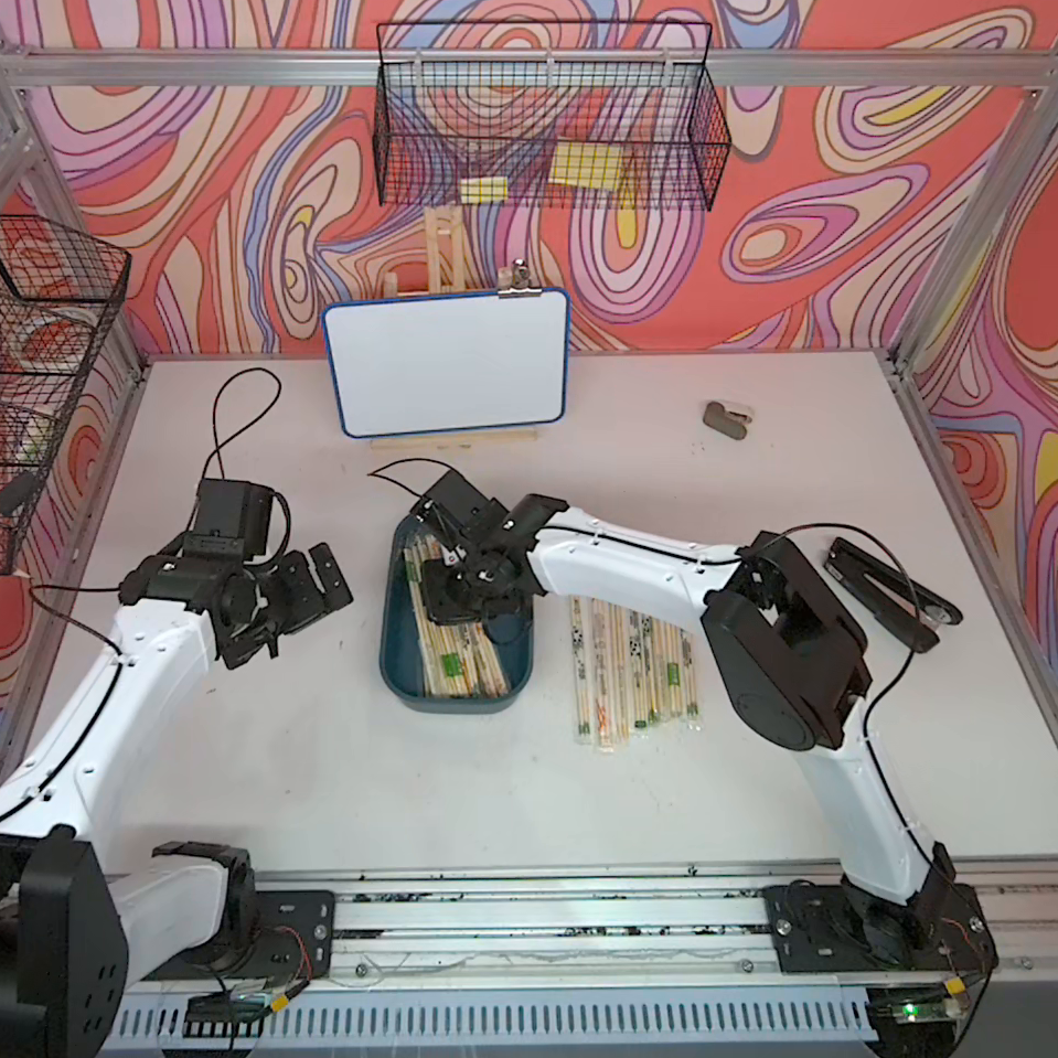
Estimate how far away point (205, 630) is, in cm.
56.2
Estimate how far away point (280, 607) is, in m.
0.729
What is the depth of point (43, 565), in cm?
102.6
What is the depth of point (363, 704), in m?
0.890
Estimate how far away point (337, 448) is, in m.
1.078
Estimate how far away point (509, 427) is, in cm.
110.3
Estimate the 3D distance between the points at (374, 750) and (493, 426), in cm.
43.0
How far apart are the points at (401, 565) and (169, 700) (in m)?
0.449
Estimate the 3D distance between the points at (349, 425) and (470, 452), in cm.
17.2
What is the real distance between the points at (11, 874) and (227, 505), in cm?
29.7
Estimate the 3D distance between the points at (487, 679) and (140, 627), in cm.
45.1
